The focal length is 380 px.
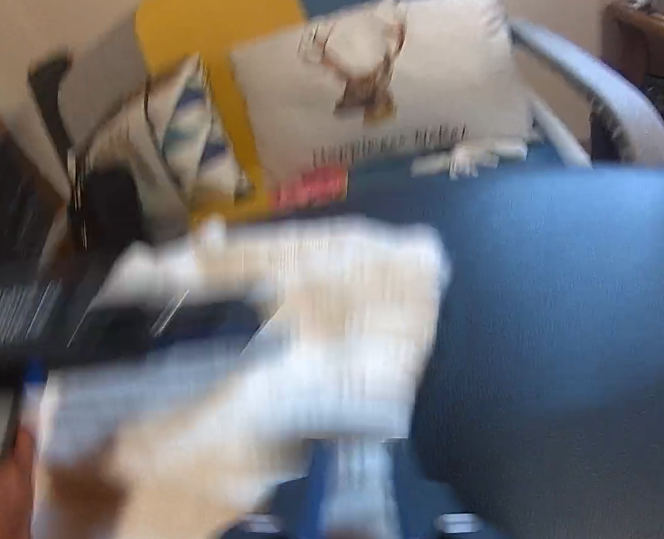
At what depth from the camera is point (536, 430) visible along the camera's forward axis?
0.519 feet

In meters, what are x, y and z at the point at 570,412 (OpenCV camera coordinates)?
(0.122, 0.068, 0.157)

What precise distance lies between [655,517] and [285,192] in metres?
0.709

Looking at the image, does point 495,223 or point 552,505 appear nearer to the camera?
point 552,505

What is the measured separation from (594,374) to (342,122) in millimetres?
574

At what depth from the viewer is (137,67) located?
73.9 cm

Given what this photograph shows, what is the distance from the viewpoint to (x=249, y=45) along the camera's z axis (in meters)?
0.604

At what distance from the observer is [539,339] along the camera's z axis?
19.2 centimetres

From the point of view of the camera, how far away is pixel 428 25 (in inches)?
20.45

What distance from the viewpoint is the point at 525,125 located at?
577 mm

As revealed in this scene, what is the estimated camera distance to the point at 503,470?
15.1 cm

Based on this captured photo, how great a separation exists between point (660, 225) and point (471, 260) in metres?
0.160

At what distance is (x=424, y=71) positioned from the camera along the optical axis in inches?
21.92

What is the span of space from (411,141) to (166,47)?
55.0 centimetres

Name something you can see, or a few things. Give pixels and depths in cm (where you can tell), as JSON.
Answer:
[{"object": "table", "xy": [616, 348], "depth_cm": 16.8}, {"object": "sweater", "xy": [341, 323]}]

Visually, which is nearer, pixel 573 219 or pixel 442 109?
pixel 573 219

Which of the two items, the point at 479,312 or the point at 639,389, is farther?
the point at 479,312

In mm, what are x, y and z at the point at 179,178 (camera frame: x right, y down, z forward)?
(-310, -195, 725)
